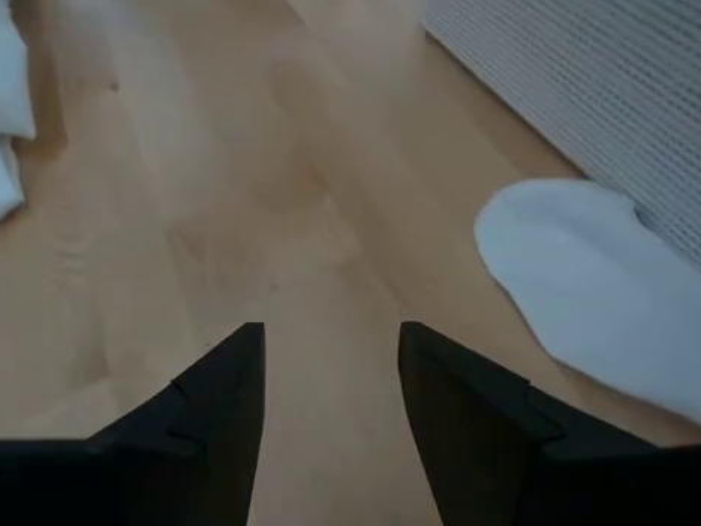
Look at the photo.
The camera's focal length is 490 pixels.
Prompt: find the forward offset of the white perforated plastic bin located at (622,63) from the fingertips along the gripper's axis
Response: 10.9 cm

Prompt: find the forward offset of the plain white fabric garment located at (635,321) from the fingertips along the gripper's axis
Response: 6.7 cm

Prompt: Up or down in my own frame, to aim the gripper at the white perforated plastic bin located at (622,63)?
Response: up

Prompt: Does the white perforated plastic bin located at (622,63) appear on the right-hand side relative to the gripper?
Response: yep

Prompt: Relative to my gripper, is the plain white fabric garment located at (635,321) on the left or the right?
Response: right

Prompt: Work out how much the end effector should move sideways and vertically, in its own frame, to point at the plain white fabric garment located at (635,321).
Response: right by 12.0 cm, down by 3.1 cm

